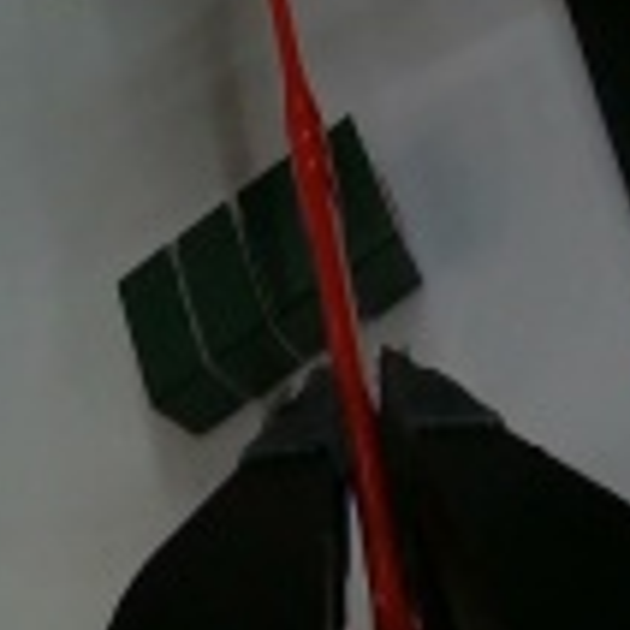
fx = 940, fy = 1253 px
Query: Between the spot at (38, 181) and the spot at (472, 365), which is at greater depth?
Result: the spot at (38, 181)
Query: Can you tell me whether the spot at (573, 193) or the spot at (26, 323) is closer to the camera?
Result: the spot at (573, 193)
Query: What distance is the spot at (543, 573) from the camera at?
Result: about 0.087 m
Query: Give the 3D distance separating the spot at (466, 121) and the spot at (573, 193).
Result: about 0.043 m
